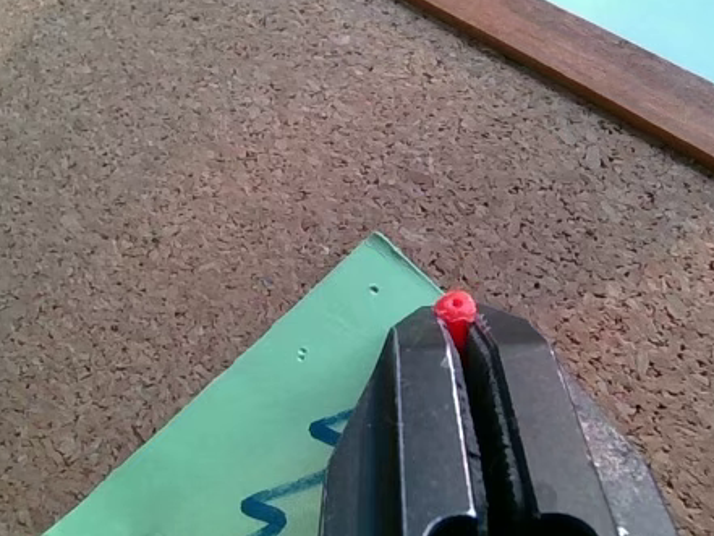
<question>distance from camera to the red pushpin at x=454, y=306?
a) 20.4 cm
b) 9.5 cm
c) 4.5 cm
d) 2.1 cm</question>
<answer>b) 9.5 cm</answer>
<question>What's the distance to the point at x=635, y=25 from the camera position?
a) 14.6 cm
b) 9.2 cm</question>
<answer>a) 14.6 cm</answer>
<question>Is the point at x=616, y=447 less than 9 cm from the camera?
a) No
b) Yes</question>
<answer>b) Yes</answer>
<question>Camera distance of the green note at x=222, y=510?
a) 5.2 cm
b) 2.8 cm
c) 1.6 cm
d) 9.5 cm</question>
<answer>d) 9.5 cm</answer>
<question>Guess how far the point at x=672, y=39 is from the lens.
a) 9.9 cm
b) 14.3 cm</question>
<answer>b) 14.3 cm</answer>
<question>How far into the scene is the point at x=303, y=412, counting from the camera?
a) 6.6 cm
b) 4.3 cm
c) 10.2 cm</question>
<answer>c) 10.2 cm</answer>
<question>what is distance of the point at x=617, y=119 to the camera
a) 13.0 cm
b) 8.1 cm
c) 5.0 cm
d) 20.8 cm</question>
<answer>a) 13.0 cm</answer>
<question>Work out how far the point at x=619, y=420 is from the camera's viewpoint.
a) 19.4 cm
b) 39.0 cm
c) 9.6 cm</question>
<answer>c) 9.6 cm</answer>
